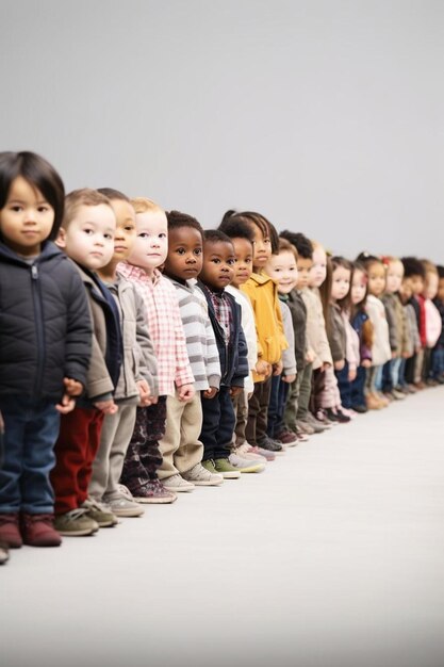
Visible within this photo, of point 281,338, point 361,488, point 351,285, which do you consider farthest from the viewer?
point 351,285

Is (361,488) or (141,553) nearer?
(141,553)

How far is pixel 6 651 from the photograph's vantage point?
129 inches

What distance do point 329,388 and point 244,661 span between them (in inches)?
232

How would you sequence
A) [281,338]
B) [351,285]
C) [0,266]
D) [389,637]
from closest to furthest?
[389,637], [0,266], [281,338], [351,285]

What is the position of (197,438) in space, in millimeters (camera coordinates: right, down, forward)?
(-110, 469, 6148)

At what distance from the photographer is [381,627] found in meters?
3.57

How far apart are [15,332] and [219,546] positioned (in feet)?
3.30

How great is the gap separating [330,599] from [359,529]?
3.91ft

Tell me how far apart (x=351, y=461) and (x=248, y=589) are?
3146mm

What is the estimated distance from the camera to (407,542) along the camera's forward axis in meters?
4.75

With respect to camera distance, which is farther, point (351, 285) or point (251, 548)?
point (351, 285)

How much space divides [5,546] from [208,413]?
2156 millimetres

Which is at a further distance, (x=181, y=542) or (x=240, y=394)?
(x=240, y=394)

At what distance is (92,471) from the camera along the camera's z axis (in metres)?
5.07

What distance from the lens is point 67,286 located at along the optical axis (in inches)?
178

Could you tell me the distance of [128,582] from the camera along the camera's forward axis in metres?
4.02

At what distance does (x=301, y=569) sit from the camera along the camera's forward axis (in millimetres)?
4250

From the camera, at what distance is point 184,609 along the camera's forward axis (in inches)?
145

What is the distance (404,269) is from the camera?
12.2 meters

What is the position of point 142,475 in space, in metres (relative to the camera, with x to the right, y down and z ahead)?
(-0.33, 0.58, 5.65)

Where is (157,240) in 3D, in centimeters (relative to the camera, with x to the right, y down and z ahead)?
(-27, -38, 562)

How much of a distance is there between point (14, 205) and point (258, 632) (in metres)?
1.68
